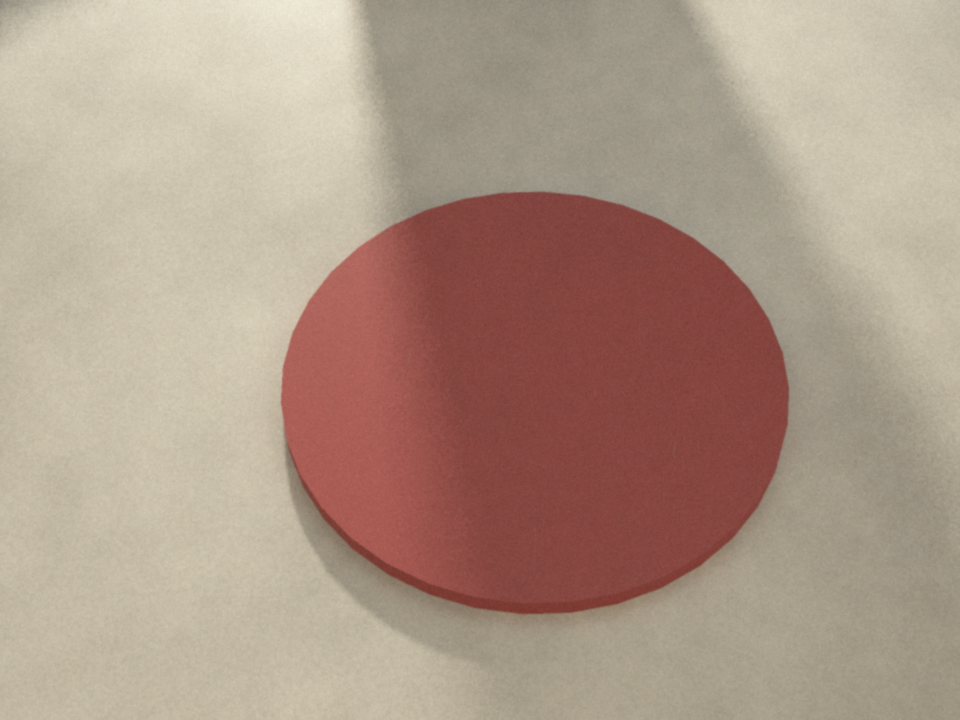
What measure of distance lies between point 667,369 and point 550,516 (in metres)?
0.039

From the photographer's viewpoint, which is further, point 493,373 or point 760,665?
point 493,373

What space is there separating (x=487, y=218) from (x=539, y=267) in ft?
0.055

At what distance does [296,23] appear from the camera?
36.1 centimetres

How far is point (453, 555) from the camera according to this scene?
272 millimetres

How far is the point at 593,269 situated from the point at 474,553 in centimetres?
6.8

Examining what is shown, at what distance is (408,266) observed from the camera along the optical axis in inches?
12.25

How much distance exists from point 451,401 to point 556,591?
0.144 ft

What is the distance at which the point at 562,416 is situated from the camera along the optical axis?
0.289 metres

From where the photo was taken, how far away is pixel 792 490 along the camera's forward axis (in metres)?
0.284

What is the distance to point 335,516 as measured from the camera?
0.277 meters

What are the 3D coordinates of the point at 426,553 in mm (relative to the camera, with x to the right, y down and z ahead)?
(-9, 34, 272)

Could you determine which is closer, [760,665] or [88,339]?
[760,665]

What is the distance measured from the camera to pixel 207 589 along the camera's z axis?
0.894 ft

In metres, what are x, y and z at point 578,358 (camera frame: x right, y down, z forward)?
(0.019, 0.000, 0.297)

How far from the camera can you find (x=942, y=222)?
32.2 cm
